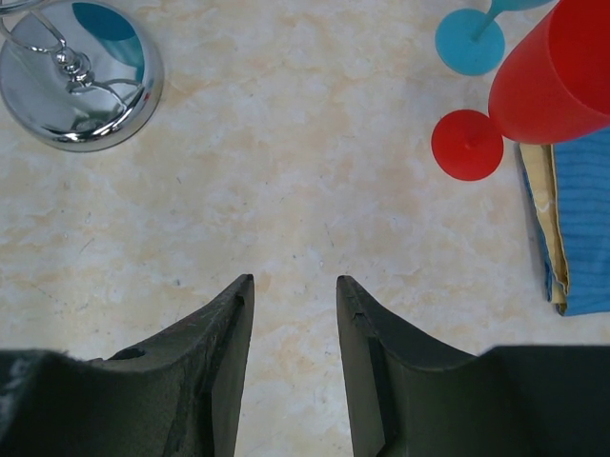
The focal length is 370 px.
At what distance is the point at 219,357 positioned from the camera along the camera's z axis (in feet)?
0.28

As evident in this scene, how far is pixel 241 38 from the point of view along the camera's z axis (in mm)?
377

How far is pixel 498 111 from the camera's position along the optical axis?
273mm

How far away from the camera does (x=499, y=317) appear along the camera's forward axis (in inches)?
14.04

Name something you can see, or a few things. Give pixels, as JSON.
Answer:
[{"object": "red glass", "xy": [557, 71]}]

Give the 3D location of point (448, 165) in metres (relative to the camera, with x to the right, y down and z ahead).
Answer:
(0.143, -0.066, 0.371)

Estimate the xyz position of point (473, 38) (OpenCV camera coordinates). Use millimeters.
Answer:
(176, -202, 385)

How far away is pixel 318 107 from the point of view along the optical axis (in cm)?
37.2

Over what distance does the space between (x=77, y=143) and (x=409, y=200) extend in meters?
0.32

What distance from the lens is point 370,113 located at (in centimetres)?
37.4

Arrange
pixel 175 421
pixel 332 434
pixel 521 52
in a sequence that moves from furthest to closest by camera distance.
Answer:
1. pixel 332 434
2. pixel 521 52
3. pixel 175 421

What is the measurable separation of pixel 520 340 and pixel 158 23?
475 mm

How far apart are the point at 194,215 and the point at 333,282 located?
0.475 feet

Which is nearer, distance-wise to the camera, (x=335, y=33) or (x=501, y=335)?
(x=501, y=335)

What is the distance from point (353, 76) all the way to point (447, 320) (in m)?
0.26

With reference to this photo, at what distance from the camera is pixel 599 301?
0.34 meters

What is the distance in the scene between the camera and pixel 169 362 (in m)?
0.07

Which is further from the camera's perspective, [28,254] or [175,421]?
[28,254]
